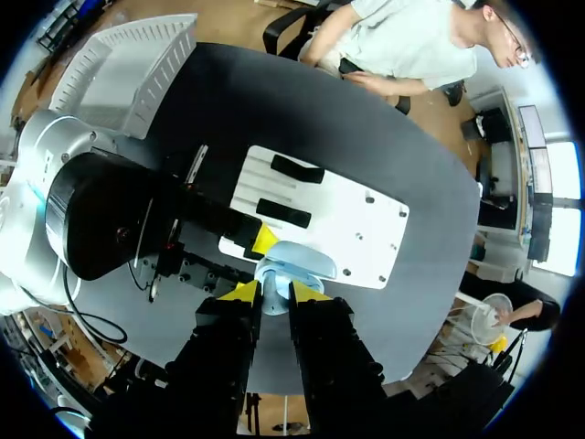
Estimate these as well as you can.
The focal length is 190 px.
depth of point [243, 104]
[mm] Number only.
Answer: 260
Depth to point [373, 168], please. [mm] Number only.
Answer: 297
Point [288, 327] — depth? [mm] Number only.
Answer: 290
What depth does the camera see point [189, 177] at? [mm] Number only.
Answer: 124
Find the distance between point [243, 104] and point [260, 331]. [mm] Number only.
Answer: 369
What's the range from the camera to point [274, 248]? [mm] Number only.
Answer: 118
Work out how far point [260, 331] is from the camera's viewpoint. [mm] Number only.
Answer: 283
